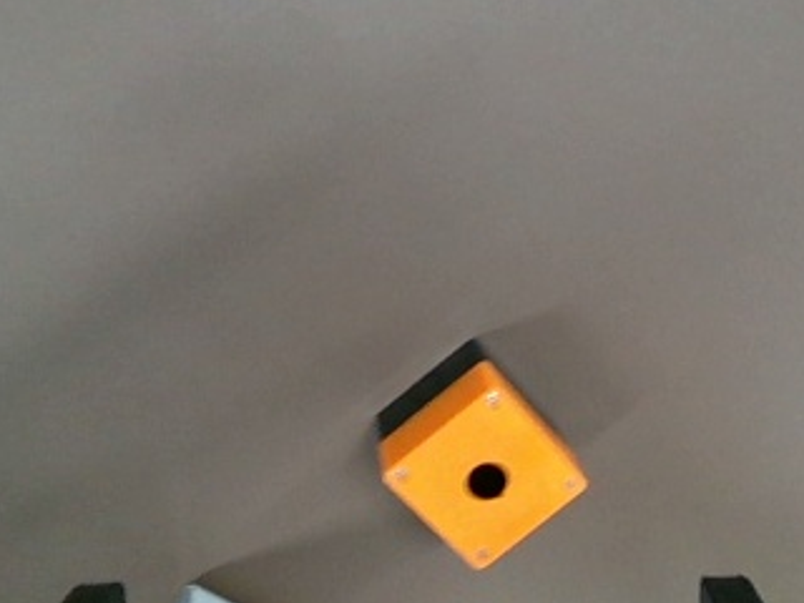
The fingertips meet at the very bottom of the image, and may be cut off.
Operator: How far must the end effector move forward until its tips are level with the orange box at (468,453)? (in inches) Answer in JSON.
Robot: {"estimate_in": 12}
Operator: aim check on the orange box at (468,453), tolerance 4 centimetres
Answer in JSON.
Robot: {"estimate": false}
